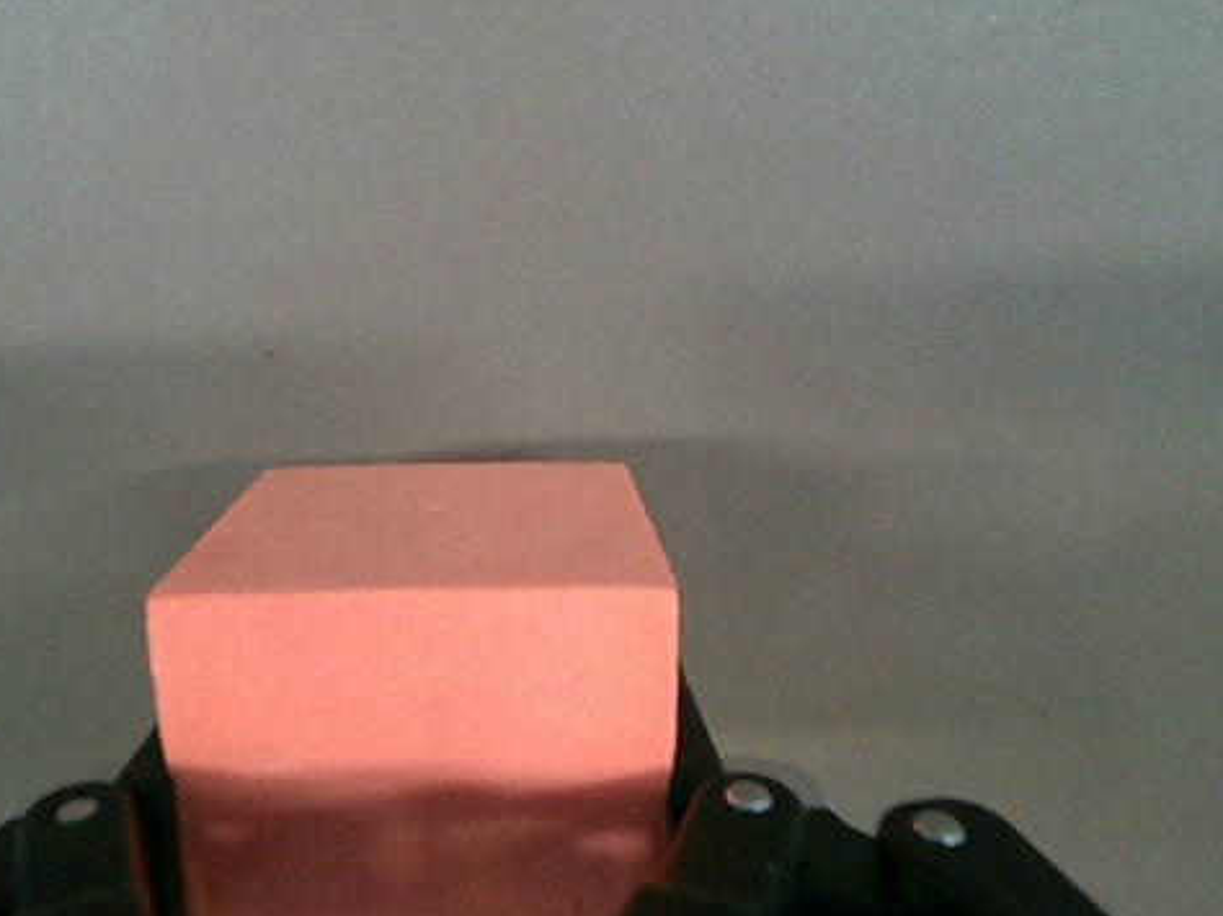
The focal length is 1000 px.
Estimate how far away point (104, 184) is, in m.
0.208
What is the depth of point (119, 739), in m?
0.228
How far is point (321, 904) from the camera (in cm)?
12.0
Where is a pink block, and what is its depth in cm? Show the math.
Position in the image: (416, 661)
Endpoints: (158, 704), (674, 704)
Apparent span = 674 - 158 = 516 px
Actual span ≈ 6.1 cm
Depth = focal length · actual span / apparent span = 1000 · 6.1 / 516 = 11.8 cm
